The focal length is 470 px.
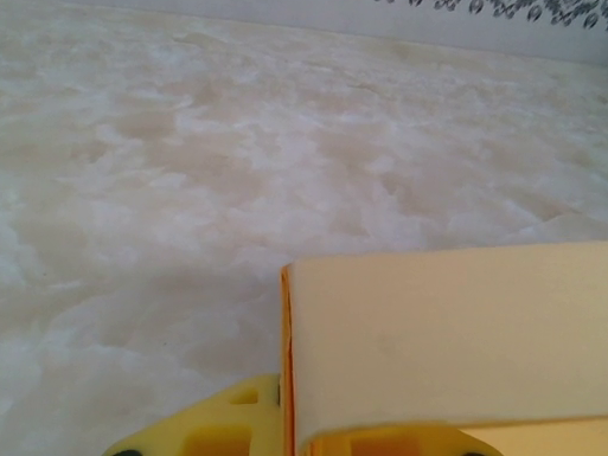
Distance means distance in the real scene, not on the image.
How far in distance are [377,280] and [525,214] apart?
0.245m

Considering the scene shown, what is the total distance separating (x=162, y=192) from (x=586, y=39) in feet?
1.499

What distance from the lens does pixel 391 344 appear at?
2.44 inches

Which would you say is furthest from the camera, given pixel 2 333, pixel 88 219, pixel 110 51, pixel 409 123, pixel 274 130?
pixel 110 51

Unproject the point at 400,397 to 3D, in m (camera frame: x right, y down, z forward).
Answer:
(0.011, 0.020, 0.054)

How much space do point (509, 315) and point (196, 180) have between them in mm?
226

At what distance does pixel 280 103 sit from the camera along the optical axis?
0.346 m

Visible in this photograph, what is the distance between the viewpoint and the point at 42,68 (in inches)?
13.36

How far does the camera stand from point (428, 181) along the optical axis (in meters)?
0.298

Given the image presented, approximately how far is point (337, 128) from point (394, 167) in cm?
5.4

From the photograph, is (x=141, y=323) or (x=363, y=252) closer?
(x=141, y=323)

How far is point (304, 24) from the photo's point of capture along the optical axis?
456 mm

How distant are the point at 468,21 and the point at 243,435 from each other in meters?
0.484

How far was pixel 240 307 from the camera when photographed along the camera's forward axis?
20.9 centimetres

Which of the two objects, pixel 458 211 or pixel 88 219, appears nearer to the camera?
pixel 88 219

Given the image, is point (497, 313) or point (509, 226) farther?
point (509, 226)

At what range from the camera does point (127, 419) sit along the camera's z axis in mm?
166

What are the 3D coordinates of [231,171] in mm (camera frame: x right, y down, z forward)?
(-43, -34, 279)

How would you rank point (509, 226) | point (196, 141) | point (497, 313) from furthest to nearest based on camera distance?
point (196, 141)
point (509, 226)
point (497, 313)

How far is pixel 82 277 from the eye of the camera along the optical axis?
209 mm

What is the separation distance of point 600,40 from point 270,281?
1.508ft

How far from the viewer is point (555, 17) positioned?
1.501 ft

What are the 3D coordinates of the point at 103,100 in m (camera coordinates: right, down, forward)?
(-0.138, -0.088, 0.319)
